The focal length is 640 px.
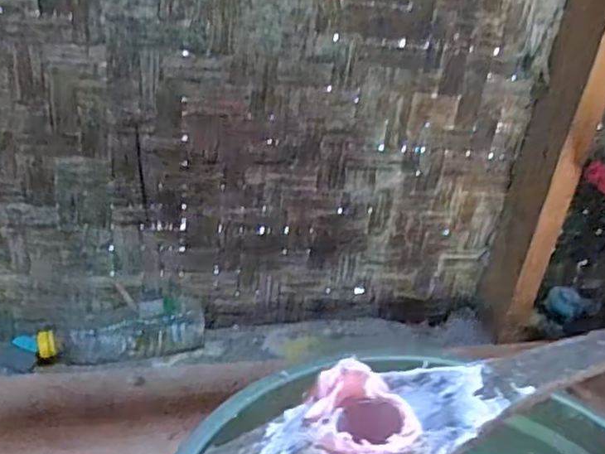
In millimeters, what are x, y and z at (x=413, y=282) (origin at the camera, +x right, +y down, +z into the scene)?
(181, 89, 1040)

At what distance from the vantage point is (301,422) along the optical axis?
0.313 metres

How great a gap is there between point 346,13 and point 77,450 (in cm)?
58.6

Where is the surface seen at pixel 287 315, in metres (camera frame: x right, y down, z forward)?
(-0.024, 0.139, 1.017)

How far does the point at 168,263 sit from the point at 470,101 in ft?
1.597

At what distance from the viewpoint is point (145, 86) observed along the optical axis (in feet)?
2.638

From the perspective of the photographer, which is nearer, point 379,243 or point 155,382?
point 155,382

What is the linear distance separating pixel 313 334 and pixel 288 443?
2.258 ft

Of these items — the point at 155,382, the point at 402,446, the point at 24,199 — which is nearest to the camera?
the point at 402,446

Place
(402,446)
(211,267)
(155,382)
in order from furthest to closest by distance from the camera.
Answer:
(211,267) > (155,382) > (402,446)

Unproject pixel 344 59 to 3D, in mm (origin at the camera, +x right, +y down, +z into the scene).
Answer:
(54, -216, 826)

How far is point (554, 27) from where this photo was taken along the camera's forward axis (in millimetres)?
835

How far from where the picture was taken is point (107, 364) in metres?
0.916

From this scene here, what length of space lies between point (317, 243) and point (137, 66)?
1.194ft

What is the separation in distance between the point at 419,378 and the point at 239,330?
2.297ft

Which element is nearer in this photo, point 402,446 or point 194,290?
point 402,446

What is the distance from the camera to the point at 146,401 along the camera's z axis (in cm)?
74.1

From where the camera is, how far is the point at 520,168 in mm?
938

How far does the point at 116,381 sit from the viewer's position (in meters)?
0.768

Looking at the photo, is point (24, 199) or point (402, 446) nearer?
point (402, 446)

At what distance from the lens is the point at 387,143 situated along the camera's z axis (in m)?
0.904

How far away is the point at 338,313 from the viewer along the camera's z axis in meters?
1.035

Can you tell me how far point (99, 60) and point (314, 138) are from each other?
0.963 feet
